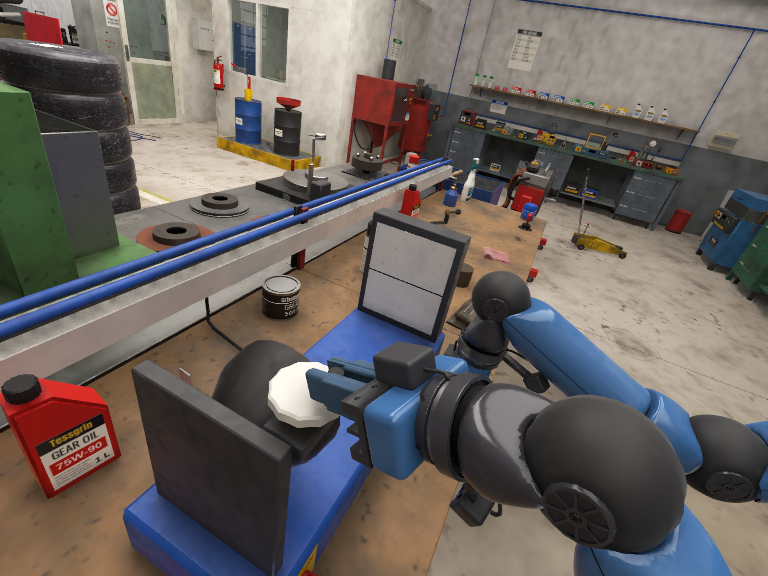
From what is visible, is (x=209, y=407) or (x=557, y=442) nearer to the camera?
(x=557, y=442)

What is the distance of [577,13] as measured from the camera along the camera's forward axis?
20.261 ft

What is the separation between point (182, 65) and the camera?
6.769m

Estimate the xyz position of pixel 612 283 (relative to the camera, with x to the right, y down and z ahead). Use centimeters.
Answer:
(246.4, -4.9, 404.6)

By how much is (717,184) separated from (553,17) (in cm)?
391.2

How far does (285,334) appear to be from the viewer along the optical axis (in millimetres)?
984

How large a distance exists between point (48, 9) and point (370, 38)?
41.252 feet

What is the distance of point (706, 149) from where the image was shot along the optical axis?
612.8 cm

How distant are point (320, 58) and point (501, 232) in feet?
15.823

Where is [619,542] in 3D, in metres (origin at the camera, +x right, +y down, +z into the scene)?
(0.107, 0.115, 0.170)

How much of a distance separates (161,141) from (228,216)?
5.367 meters

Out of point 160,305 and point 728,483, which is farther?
point 160,305

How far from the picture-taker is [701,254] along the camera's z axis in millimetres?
5635

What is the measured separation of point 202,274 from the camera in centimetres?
85.3

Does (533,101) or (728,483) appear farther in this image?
(533,101)

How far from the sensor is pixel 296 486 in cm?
55.5

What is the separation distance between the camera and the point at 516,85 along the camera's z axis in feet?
22.758

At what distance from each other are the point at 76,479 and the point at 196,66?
8.374m

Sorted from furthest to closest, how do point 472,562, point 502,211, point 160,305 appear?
point 502,211 → point 472,562 → point 160,305

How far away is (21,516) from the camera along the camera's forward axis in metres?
0.539

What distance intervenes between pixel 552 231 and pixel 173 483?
5.603 metres

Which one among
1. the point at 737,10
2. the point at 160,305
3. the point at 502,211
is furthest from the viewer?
the point at 737,10

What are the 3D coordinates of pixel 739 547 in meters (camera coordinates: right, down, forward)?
(1.585, 1.157, 1.673)
